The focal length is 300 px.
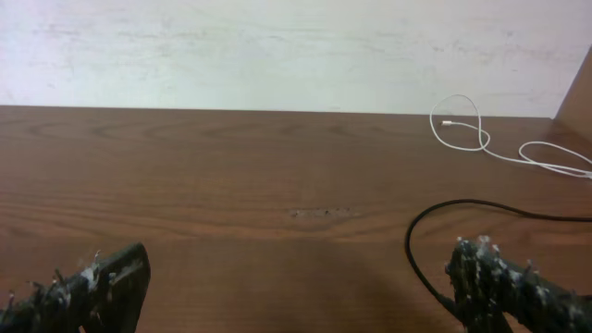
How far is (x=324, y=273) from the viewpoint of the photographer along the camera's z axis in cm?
28.8

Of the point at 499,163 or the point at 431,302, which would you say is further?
the point at 499,163

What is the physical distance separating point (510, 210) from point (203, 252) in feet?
1.211

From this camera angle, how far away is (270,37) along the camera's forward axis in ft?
1.759

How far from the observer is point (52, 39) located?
0.538 meters

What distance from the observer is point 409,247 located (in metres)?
0.316

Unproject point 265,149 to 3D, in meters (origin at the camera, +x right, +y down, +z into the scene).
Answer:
(-0.044, -0.025, 0.483)

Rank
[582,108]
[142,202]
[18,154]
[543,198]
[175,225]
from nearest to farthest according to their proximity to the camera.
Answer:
[175,225] → [142,202] → [543,198] → [18,154] → [582,108]

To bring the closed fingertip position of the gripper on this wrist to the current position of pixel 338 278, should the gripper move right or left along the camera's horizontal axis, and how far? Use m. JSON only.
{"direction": "right", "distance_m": 0.042}

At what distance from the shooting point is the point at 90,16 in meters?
0.517

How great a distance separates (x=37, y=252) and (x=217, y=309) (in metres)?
0.202

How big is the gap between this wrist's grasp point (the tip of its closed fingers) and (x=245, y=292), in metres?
0.195

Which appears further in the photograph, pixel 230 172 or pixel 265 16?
pixel 265 16

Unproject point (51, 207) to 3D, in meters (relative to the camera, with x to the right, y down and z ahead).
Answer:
(-0.289, 0.051, 0.355)

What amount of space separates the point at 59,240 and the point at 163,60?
36.9cm

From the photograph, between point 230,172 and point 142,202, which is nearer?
point 142,202

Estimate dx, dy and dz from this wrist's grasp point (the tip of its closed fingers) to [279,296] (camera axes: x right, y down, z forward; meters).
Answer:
(-0.012, 0.082, 0.171)

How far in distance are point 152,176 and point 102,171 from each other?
0.074 meters

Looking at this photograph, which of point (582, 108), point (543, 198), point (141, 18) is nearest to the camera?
point (543, 198)

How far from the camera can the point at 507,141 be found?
1.720 ft

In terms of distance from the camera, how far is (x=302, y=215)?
35.4 cm

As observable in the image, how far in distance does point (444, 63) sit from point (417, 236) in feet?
1.261

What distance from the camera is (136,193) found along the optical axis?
0.382 m

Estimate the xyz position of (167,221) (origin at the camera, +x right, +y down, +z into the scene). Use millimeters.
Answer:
(-143, 64, 341)

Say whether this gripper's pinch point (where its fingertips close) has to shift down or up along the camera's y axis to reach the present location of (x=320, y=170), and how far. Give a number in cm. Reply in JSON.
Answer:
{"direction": "up", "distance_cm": 2.7}

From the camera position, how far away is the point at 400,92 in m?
0.592

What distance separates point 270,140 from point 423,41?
0.330 m
